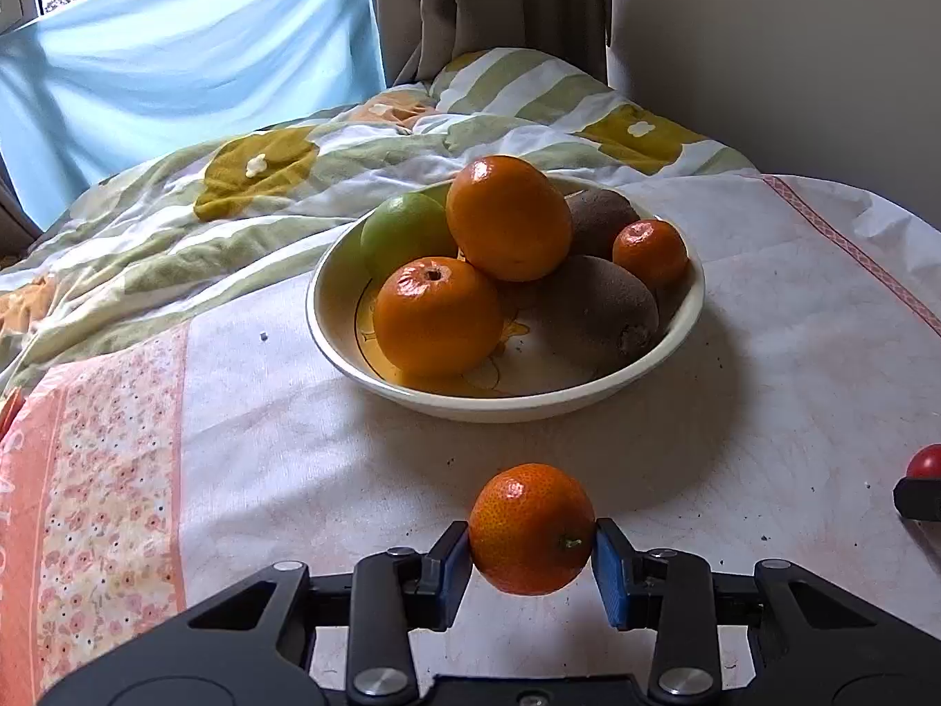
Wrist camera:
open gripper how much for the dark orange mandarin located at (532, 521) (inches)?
1.3 inches.
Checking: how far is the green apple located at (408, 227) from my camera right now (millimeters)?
248 millimeters.
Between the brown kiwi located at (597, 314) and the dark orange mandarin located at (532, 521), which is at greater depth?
The brown kiwi.
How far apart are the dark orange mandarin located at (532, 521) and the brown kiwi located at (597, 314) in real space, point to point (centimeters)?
11.4 centimeters.
